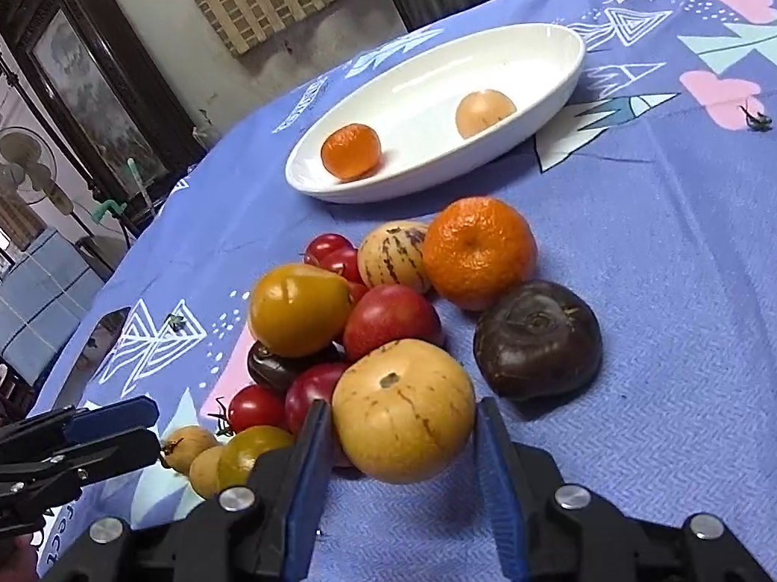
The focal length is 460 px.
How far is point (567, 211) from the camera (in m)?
0.214
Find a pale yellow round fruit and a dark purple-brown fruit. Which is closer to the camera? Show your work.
Pale yellow round fruit: pixel (402, 406), depth: about 10.5 cm
Dark purple-brown fruit: pixel (538, 342), depth: about 14.5 cm
Compare the depths: 10.5 < 14.5
Closer to the camera: pale yellow round fruit
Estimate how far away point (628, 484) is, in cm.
11.8
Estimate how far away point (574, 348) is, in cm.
14.1
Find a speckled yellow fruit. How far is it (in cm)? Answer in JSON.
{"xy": [186, 443], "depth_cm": 19.7}
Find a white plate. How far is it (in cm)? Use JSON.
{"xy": [530, 62], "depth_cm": 34.6}
